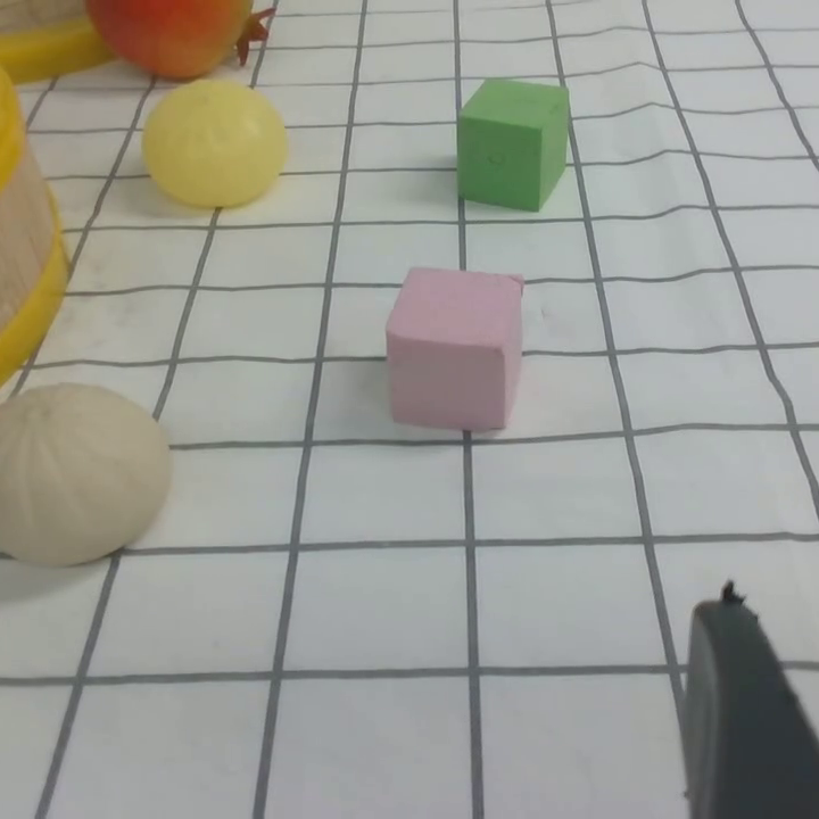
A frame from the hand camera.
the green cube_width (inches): 1.7
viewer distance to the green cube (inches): 14.9
